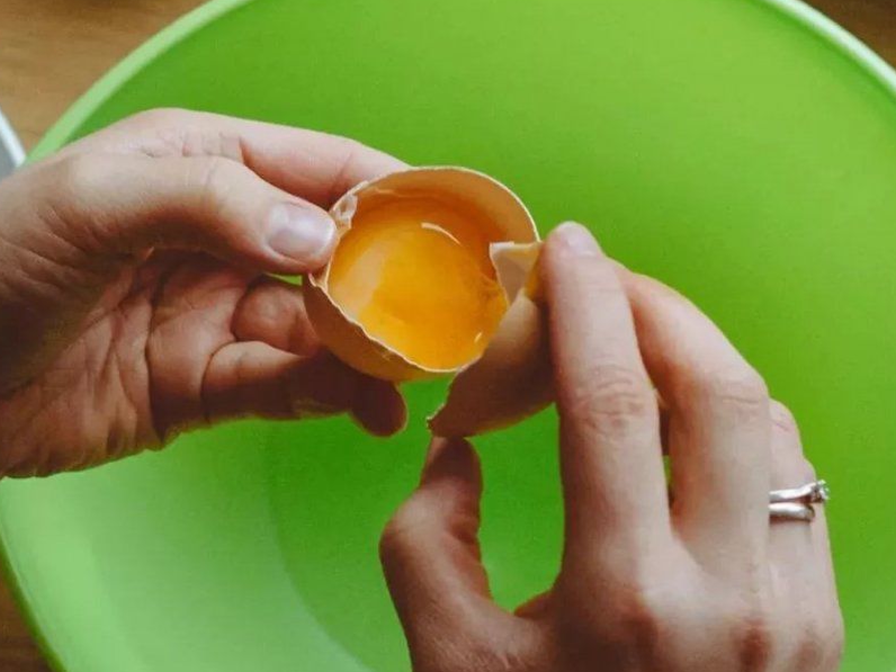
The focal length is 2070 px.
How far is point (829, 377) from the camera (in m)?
0.487
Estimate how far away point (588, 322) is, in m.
0.359
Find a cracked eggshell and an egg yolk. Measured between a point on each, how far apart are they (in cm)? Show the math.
Cracked eggshell: at (417, 185), depth ≈ 41.3 cm
Egg yolk: at (420, 279), depth ≈ 41.8 cm
Offset across the image ≈ 1.9 cm
Depth offset = 41.8 − 41.3 = 0.5 cm
Distance = √(offset across the image² + depth offset²) = √(1.9² + 0.5²) = 2.0 cm
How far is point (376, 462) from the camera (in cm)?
54.5
